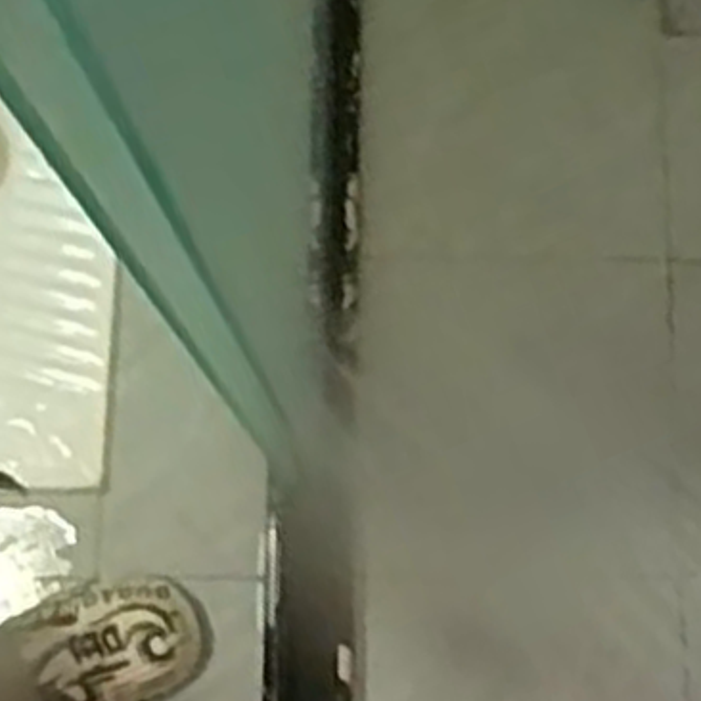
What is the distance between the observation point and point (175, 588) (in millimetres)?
1085

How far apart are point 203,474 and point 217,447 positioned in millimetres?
25

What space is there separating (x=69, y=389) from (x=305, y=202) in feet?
0.833

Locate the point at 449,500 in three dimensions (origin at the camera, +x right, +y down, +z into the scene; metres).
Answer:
(0.084, 0.128, 1.132)

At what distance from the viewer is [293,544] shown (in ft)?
3.555

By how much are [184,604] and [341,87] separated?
44.3cm

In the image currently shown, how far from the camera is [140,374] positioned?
1.142 m

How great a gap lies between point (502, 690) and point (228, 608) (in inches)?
9.40

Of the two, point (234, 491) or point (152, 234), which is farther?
point (234, 491)

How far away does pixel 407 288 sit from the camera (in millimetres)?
1149

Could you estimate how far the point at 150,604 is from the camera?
1.065m

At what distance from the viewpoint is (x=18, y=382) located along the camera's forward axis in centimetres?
115.6

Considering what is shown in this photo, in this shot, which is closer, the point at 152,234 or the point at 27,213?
the point at 152,234

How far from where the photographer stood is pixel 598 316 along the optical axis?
3.752 feet

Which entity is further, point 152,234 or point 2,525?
point 2,525

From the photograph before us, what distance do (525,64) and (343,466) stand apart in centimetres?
39.3

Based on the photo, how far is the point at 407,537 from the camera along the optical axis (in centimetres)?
108.4

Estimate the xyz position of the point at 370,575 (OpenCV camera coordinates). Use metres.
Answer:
(0.017, 0.181, 1.073)

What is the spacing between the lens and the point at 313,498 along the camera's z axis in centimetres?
108.2

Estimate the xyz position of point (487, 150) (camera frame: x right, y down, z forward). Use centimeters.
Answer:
(12.0, -17.5, 116.3)

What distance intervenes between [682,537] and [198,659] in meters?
0.413
